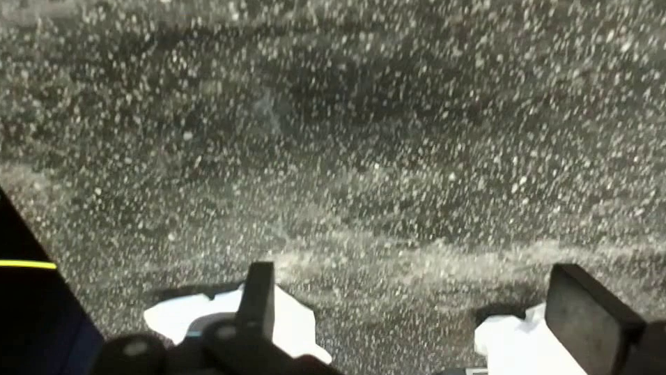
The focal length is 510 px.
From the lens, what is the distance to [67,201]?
299 mm

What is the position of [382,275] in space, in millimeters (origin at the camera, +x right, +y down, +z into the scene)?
(33, 60, 346)

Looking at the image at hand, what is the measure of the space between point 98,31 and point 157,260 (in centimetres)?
15.8

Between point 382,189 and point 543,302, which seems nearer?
point 382,189

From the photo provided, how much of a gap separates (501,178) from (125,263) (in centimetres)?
24.5

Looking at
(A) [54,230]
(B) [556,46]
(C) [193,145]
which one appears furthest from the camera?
(A) [54,230]

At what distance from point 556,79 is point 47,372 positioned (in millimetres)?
827

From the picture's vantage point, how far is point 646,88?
0.835ft

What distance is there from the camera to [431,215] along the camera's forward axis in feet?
1.013

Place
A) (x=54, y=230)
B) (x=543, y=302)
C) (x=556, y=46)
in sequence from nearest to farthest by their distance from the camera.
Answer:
(x=556, y=46)
(x=54, y=230)
(x=543, y=302)

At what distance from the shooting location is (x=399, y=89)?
0.253m

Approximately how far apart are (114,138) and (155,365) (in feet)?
0.655

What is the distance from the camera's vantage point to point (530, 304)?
36.7cm

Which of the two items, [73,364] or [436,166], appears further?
[73,364]

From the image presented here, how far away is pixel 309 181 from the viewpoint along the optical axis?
0.953 ft

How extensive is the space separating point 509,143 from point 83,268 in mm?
282

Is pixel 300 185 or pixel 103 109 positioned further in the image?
pixel 300 185

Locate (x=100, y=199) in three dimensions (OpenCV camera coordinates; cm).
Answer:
(-13.8, 0.7, 29.8)

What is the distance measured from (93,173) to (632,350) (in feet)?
0.886

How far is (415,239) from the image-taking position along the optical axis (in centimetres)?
32.3

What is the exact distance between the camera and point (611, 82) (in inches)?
9.92

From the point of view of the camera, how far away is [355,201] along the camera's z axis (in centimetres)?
30.1

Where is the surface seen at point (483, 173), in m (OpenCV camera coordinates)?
(0.083, -0.008, 0.288)
